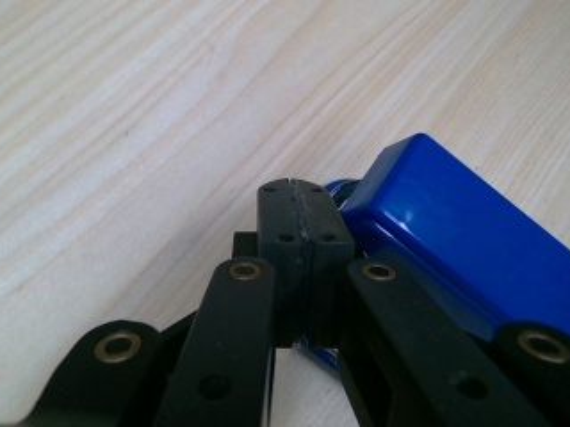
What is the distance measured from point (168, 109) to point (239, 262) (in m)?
0.083

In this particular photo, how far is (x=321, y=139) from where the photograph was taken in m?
0.145

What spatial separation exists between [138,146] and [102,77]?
0.100 feet

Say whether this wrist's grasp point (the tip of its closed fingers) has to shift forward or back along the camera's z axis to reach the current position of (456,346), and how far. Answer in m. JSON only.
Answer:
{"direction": "back", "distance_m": 0.054}

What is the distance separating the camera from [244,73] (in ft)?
0.481

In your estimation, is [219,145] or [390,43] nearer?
[219,145]

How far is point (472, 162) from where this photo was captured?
0.154 m

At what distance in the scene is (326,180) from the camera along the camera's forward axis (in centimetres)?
14.0

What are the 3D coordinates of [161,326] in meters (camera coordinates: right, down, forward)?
(-0.038, 0.035, 0.117)

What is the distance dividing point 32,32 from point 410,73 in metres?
0.146

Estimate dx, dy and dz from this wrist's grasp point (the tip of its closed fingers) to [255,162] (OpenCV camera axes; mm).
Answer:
(-14, -20, 26)

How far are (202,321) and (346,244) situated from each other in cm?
3.5

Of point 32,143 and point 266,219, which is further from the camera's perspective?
point 32,143

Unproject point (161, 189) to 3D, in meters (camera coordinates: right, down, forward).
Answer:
(-0.042, -0.008, 0.129)

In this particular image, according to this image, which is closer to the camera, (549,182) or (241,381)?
(241,381)

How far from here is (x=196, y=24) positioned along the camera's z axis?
5.87 inches

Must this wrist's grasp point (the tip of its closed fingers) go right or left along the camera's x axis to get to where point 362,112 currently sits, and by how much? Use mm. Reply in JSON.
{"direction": "right", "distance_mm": 26}

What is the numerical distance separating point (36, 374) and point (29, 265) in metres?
0.032

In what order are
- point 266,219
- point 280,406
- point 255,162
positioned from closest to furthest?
point 266,219
point 280,406
point 255,162

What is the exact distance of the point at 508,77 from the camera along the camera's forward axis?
0.169 m

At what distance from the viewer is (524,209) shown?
0.152m

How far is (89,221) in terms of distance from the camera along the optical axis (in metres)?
0.122

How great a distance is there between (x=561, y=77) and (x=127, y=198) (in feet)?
0.615

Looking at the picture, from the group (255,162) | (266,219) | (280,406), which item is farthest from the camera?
(255,162)

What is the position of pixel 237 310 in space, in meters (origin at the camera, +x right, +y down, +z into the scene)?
(-0.008, 0.016, 0.064)

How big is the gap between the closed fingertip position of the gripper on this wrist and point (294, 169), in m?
0.033

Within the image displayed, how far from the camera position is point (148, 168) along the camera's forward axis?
0.130 meters
